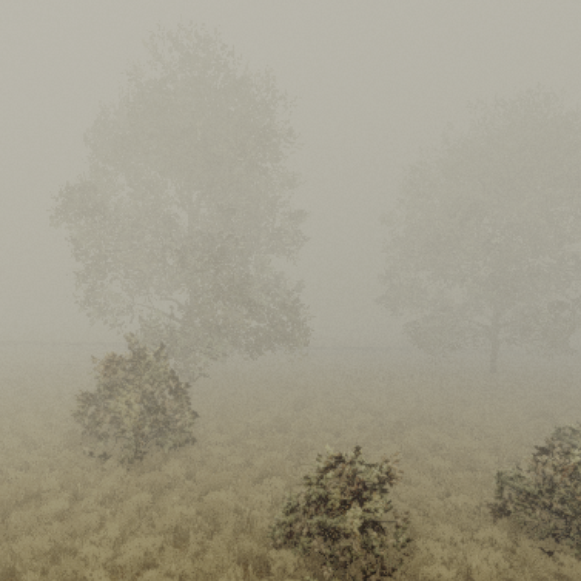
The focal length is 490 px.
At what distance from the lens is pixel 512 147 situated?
32350mm

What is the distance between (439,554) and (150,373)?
7934 mm

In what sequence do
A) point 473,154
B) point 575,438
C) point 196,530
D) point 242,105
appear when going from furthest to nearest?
point 473,154 > point 242,105 > point 575,438 > point 196,530

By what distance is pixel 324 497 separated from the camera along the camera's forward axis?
853 centimetres

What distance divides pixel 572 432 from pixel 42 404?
17954mm

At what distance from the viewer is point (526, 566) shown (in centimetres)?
965

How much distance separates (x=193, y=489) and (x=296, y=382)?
16.6 meters

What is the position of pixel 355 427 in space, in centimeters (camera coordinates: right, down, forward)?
(229, 524, 1954)

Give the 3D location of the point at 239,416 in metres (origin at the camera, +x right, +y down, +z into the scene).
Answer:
(-2.06, 4.81, 18.76)

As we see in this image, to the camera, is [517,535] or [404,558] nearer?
[404,558]

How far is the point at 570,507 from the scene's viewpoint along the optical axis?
11.1 metres

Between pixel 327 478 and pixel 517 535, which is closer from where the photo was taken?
pixel 327 478

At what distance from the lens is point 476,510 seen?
39.7ft

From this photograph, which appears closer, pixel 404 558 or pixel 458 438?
pixel 404 558

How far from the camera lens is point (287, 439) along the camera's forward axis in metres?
16.5

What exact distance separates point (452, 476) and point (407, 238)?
26.6 meters

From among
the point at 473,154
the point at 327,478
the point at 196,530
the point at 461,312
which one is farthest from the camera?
the point at 461,312

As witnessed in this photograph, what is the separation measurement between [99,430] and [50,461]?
223 centimetres

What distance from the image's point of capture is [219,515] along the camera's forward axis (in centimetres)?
1024

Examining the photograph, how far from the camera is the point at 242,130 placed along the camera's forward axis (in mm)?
24177
